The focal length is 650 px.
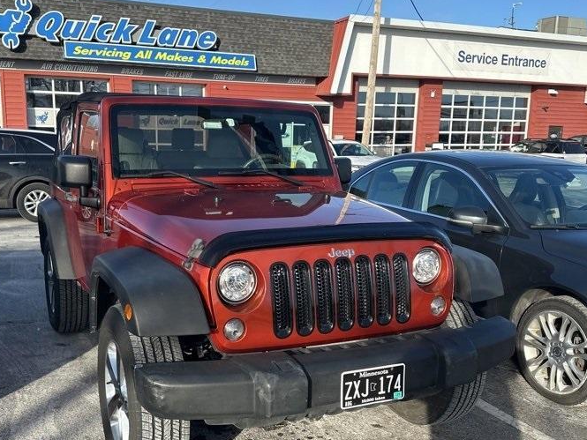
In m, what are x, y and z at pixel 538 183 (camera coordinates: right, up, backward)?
(1.95, 0.28, -5.34)

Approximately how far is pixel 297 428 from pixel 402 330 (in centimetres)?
112

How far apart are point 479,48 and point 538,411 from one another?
24.6 meters

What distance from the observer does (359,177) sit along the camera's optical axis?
273 inches

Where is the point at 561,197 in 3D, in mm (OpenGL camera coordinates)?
(2089, 173, -5234)

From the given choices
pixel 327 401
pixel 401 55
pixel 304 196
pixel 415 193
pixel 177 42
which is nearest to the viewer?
pixel 327 401

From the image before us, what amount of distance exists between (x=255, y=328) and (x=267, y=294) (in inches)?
6.3

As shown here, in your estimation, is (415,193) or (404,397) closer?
(404,397)

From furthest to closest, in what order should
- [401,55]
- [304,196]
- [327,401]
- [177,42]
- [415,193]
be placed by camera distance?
[401,55] > [177,42] > [415,193] > [304,196] > [327,401]

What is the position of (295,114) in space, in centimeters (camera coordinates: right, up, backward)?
(1, 75, -467)

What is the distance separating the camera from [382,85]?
85.6 feet

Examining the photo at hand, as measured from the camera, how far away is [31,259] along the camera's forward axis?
28.1ft

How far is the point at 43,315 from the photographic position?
6.11m

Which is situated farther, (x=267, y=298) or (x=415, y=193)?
(x=415, y=193)

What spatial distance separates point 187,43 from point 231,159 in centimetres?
1811

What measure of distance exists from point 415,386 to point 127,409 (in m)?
1.35

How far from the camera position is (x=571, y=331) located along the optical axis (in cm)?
434

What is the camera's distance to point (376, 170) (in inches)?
265

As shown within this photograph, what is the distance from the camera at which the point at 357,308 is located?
3.05m

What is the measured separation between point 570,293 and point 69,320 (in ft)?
12.6

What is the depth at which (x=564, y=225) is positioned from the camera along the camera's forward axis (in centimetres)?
494

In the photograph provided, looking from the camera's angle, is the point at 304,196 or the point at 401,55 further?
the point at 401,55

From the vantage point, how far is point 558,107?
30.0 meters
